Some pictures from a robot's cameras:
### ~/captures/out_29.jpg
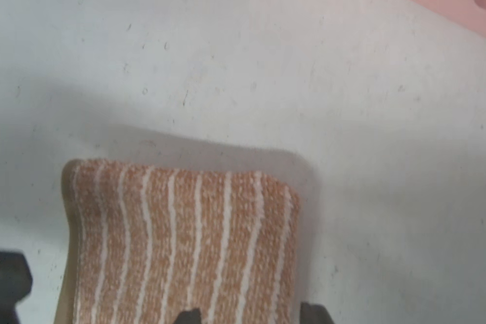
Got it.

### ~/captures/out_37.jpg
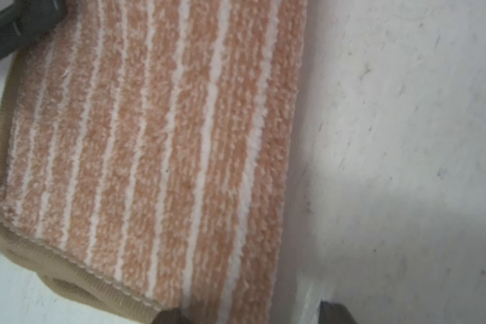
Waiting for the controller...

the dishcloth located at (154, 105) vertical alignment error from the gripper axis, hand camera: up: 46 millimetres
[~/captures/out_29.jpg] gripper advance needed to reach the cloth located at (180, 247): 58 millimetres
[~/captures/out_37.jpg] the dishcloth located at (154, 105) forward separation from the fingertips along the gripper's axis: 35 millimetres
